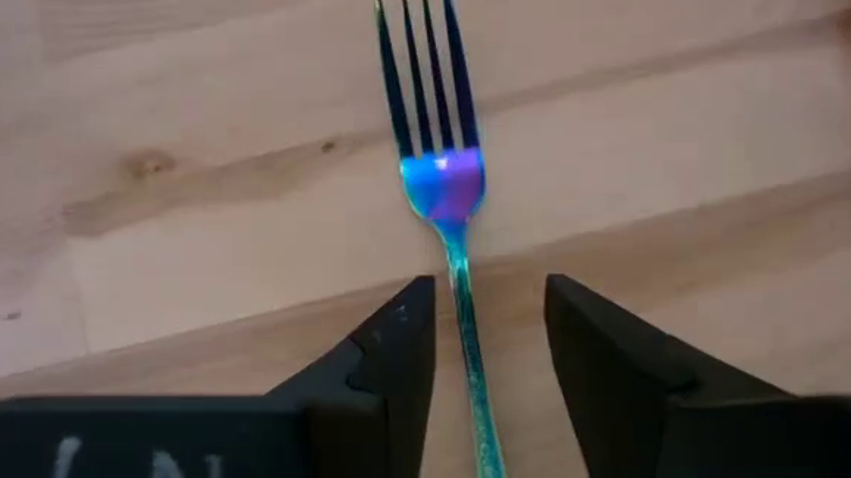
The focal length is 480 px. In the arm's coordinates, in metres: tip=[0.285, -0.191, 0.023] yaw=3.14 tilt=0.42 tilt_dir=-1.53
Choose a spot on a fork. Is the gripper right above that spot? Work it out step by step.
Fork: pixel (442, 169)
Going straight down, the gripper lands at: (478, 288)
Gap right in the picture: about -0.011 m
Gap up in the picture: about 0.036 m
Picture right, in the arm's axes = (cos(yaw), sin(yaw)) = (cos(3.14), sin(3.14)) = (-1.000, 0.002)
Picture up, in the arm's axes = (-sin(yaw), cos(yaw)) = (-0.002, -1.000)
Move = gap right * picture right + gap up * picture up = -0.011 * (-1.000, 0.002) + 0.036 * (-0.002, -1.000) = (0.011, -0.036) m
New position = tip + move = (0.285, -0.191) + (0.011, -0.036) = (0.296, -0.227) m
Length of the move = sqrt(0.011^2 + (-0.036)^2) = 0.038 m
Lined up (within 0.02 m)? 0.038 >= 0.02, so no
